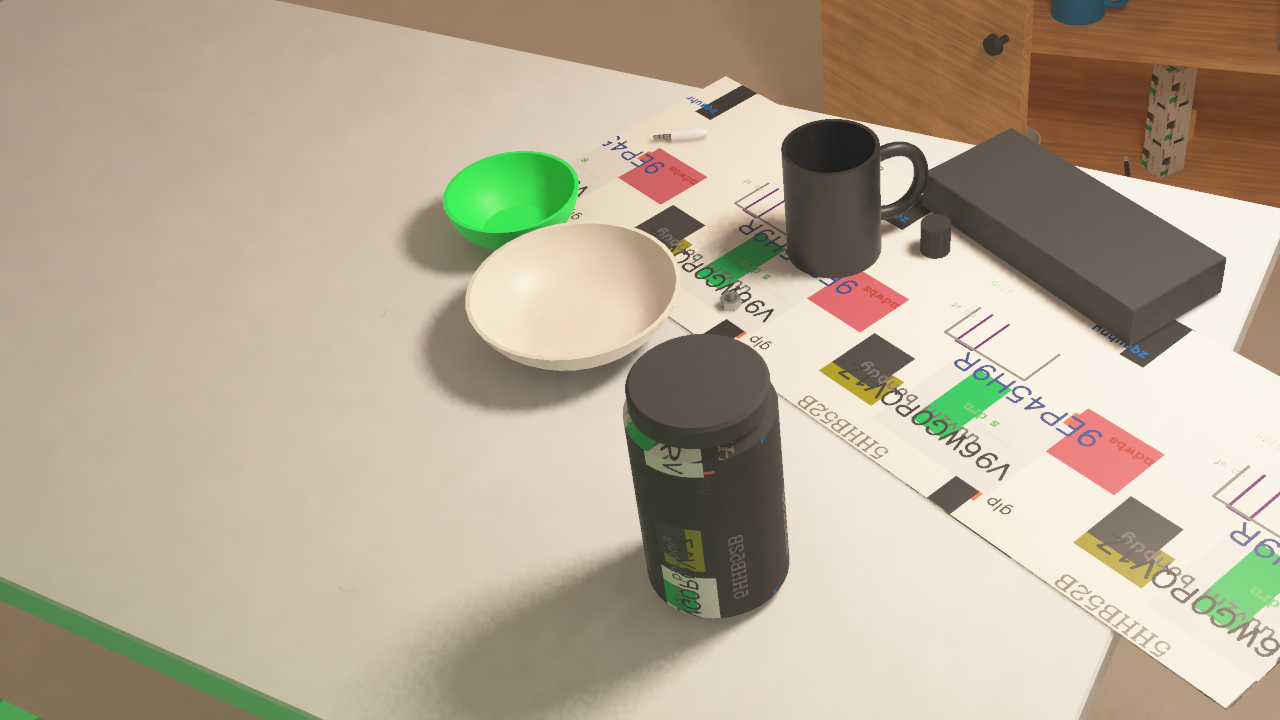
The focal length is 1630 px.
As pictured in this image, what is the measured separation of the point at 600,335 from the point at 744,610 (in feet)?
0.856

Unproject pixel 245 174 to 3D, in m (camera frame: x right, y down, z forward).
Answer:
(-0.314, -0.148, 1.299)

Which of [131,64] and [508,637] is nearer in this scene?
[508,637]

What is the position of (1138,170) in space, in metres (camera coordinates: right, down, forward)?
(0.765, -0.291, 2.501)

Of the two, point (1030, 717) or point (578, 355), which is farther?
point (578, 355)

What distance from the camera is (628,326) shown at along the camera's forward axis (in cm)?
110.1

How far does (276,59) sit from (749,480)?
768mm

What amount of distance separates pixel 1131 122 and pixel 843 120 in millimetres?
1635

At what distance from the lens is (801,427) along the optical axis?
1.019m

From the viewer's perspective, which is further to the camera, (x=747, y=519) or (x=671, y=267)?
(x=671, y=267)

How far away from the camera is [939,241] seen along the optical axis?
111.5 cm

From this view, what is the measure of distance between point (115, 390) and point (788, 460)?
0.468 metres

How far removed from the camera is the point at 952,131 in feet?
7.203

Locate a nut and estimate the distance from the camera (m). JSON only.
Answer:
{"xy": [732, 298], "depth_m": 1.113}

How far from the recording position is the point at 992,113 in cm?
210.7

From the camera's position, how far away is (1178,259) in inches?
41.35

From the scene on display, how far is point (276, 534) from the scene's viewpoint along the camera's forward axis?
1000 millimetres

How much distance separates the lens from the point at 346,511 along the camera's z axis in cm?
100.8

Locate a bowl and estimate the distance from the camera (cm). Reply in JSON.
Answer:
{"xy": [510, 196], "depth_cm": 121.9}
